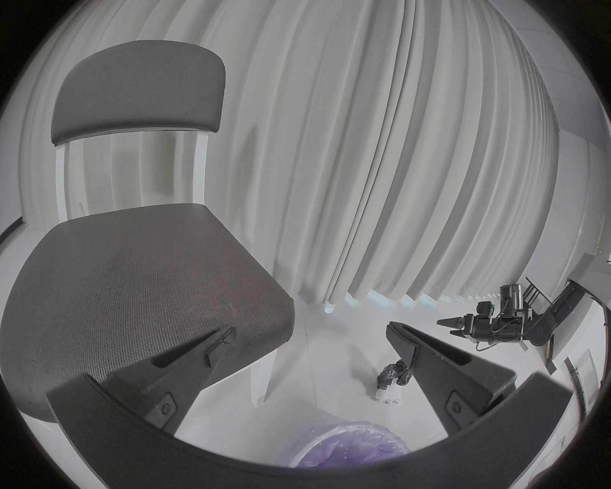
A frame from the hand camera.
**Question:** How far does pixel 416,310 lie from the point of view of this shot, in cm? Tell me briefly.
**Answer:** 84.4 centimeters from the camera.

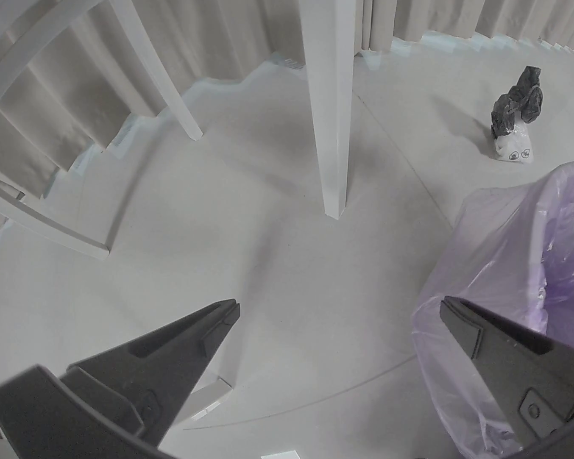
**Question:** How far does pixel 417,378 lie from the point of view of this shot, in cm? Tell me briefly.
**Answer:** 24.7 centimeters from the camera.

